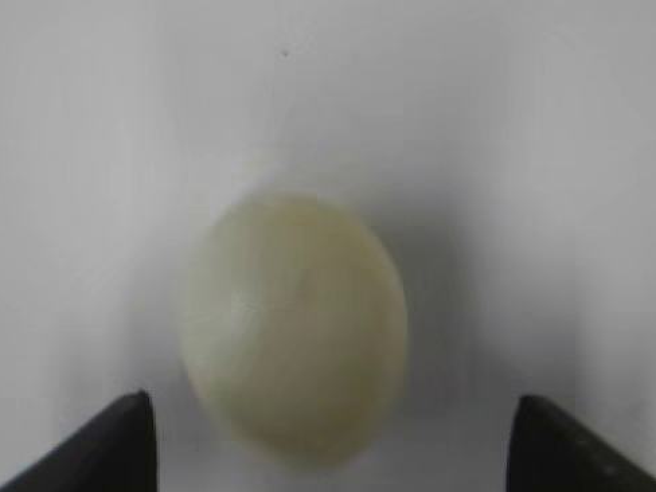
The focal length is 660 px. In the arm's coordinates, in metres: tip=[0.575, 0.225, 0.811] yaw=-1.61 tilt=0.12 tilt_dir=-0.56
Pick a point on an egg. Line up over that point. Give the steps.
Egg: pixel (293, 348)
Going straight down, the gripper lands at: (333, 450)
Gap right in the image: about -0.008 m
Gap up in the image: about 0.021 m
Image right, in the arm's axes = (cos(yaw), sin(yaw)) = (cos(-1.61), sin(-1.61)) = (-0.039, -0.999)
Image up, in the arm's axes = (-sin(yaw), cos(yaw)) = (0.999, -0.039)
Move = gap right * image right + gap up * image up = -0.008 * (-0.039, -0.999) + 0.021 * (0.999, -0.039) = (0.021, 0.007) m
Target = tip + move = (0.575, 0.225) + (0.021, 0.007) = (0.596, 0.232) m
Distance to move = sqrt(0.021^2 + 0.007^2) = 0.022 m
Already lined up (within 0.02 m)? 0.022 >= 0.02, so no
